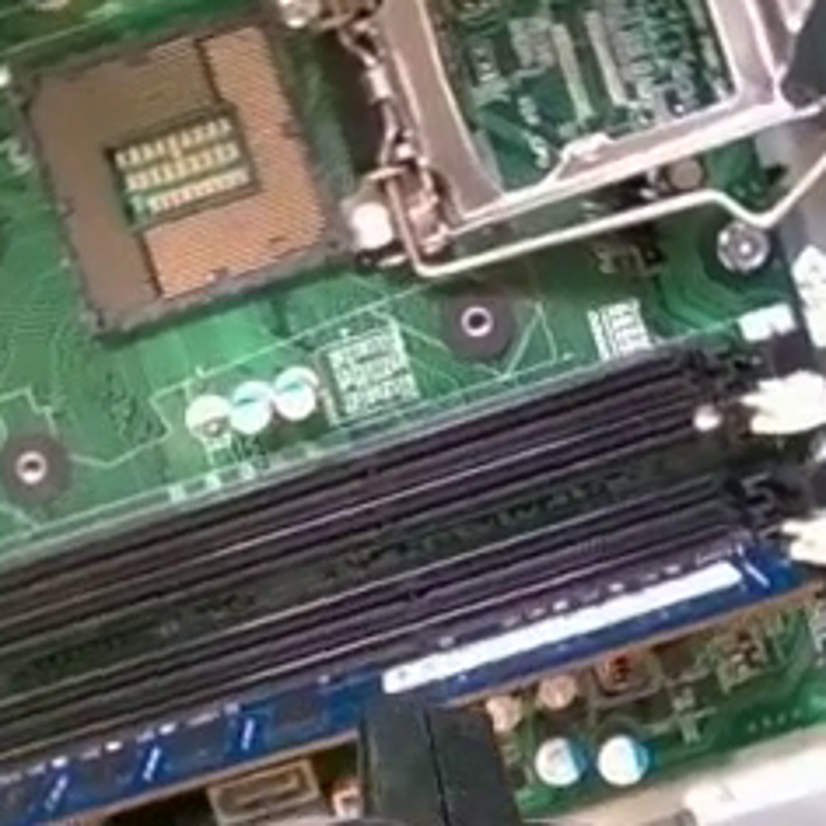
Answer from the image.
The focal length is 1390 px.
Ignore everything else; how wide is the open processor socket at pixel x=180, y=166?
=> 4.0 centimetres
How far off is the ram at pixel x=257, y=754 from the open processor socket at pixel x=180, y=166?
=> 9.0 centimetres
